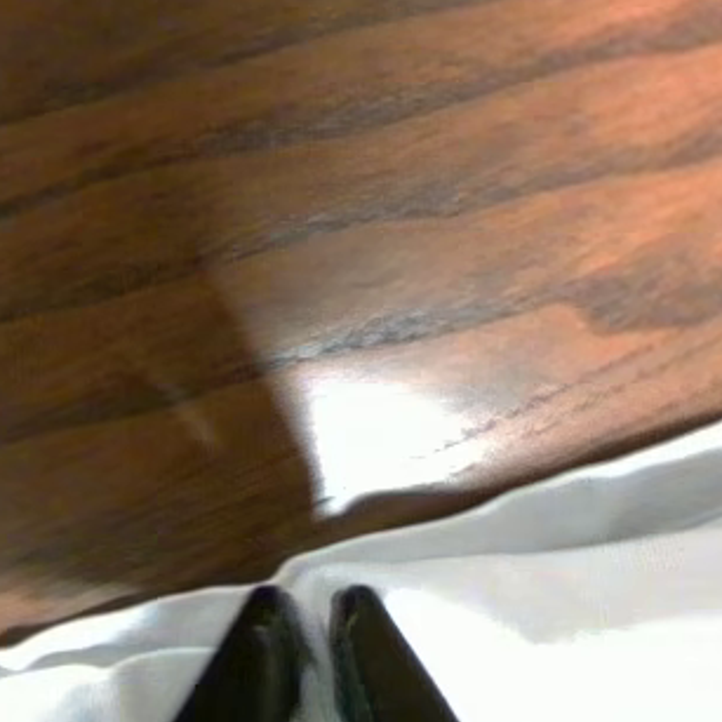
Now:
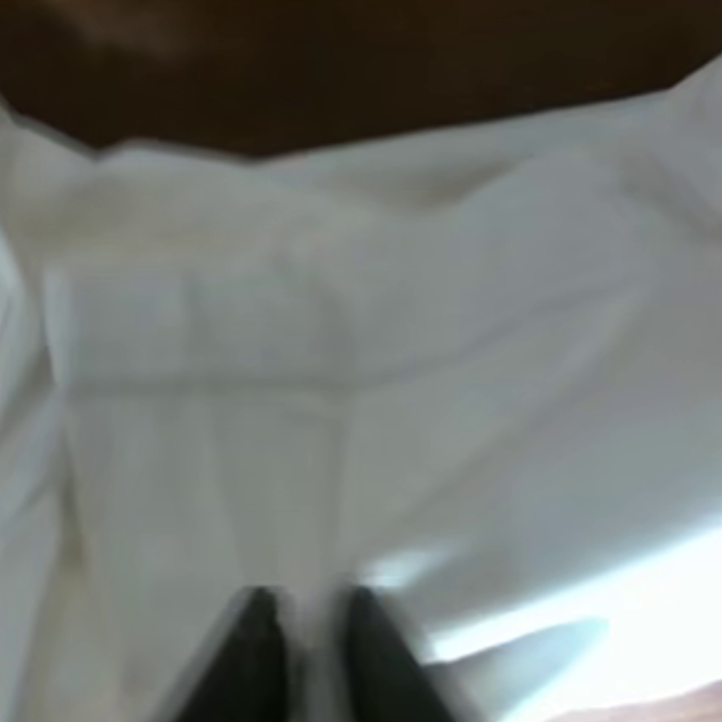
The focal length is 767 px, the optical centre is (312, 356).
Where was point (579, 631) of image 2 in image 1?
out of view
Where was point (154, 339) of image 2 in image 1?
out of view
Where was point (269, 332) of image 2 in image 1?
out of view
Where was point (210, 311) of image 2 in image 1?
out of view
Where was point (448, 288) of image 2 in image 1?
out of view
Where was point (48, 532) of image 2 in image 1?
out of view
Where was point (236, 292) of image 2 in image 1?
out of view
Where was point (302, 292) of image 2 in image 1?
out of view
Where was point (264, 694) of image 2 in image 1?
on the gripper
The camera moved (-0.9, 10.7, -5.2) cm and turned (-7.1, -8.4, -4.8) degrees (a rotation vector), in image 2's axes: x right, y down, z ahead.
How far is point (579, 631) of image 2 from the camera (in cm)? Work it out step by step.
Same point in image 1: out of view, so can't triangulate
Estimated depth: about 20.6 cm
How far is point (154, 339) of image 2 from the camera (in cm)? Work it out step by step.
Same point in image 1: out of view, so can't triangulate
Estimated depth: about 18.1 cm
